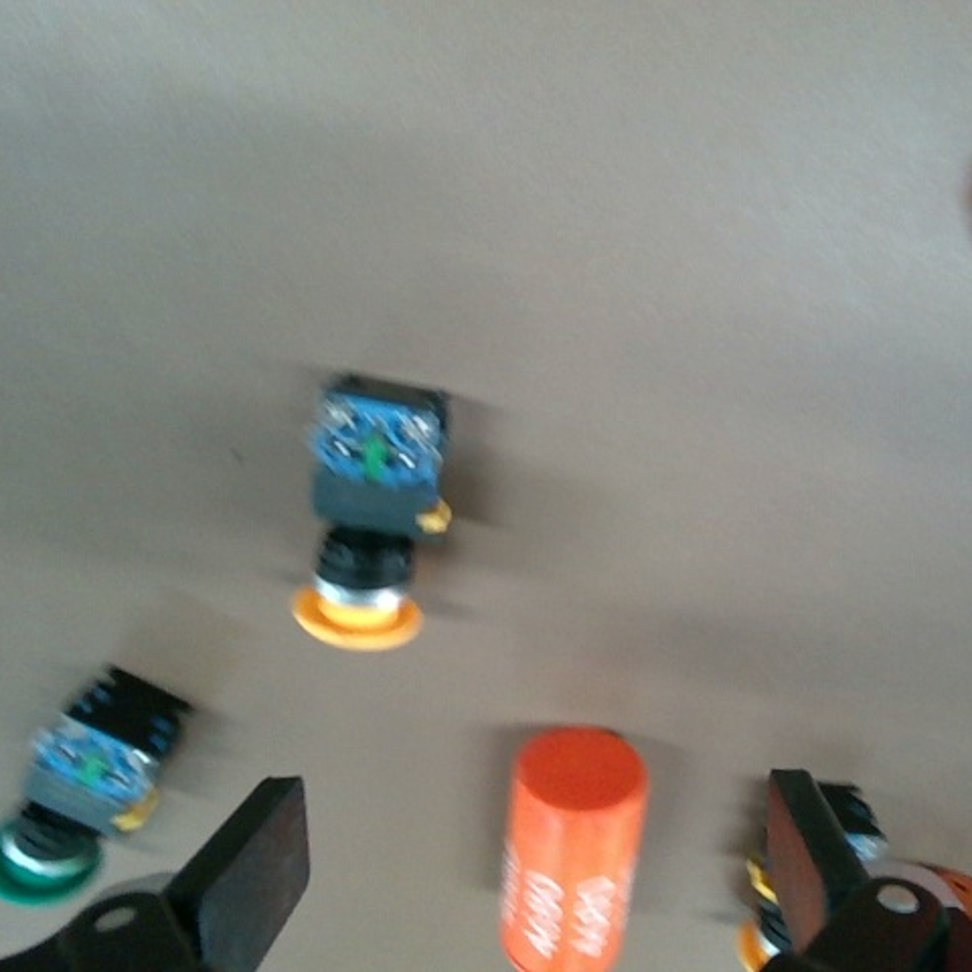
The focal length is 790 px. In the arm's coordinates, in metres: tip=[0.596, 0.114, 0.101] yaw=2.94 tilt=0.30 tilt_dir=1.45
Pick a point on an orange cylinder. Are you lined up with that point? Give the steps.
Orange cylinder: at (578, 804)
Going straight down, the gripper lands at: (552, 556)
Gap right in the image ~ 0.007 m
Gap up in the image ~ -0.072 m
Image right, in the arm's axes = (cos(yaw), sin(yaw)) = (cos(2.94), sin(2.94)) = (-0.980, 0.200)
Image up, in the arm's axes = (-sin(yaw), cos(yaw)) = (-0.200, -0.980)
Move = gap right * image right + gap up * image up = 0.007 * (-0.980, 0.200) + (-0.072) * (-0.200, -0.980) = (0.008, 0.072) m
Target = tip + move = (0.596, 0.114) + (0.008, 0.072) = (0.604, 0.186) m
Distance to move = sqrt(0.008**2 + 0.072**2) = 0.072 m
Lined up (within 0.02 m)? 0.072 >= 0.02, so no
